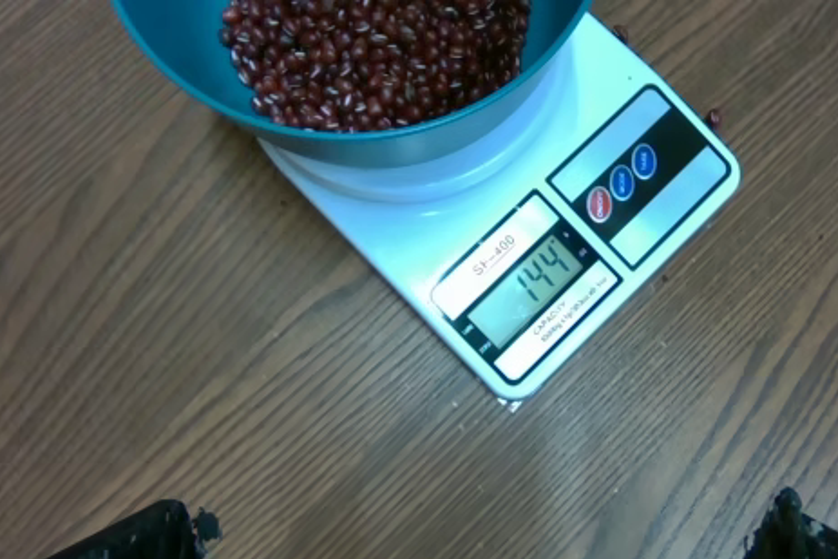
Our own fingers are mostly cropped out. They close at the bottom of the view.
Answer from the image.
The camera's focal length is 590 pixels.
What's the lateral misalignment of the display at [538, 279] relative to the jaws?
Answer:
2 centimetres right
how far do I still have to push forward to be even with the display at [538, 279]
Answer:
17 centimetres
Where's the scale at [516, 234] relative to the claw, left or right?
Answer:
right
